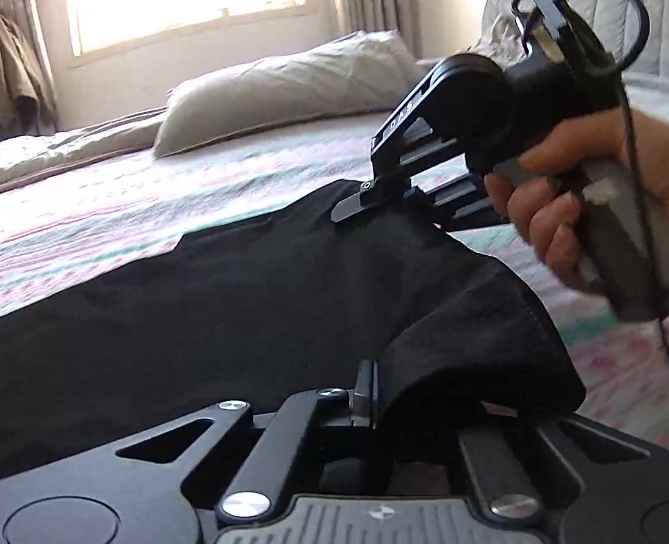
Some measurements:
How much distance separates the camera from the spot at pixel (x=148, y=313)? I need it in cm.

24.9 centimetres

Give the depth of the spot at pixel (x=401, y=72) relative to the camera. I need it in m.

0.988 metres

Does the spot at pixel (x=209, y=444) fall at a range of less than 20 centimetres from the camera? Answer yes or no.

yes

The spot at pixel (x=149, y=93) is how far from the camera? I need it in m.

2.228 metres

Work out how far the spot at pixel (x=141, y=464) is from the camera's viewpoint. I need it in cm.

7.0 centimetres

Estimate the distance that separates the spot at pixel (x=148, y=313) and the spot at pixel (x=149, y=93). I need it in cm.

240.7 centimetres

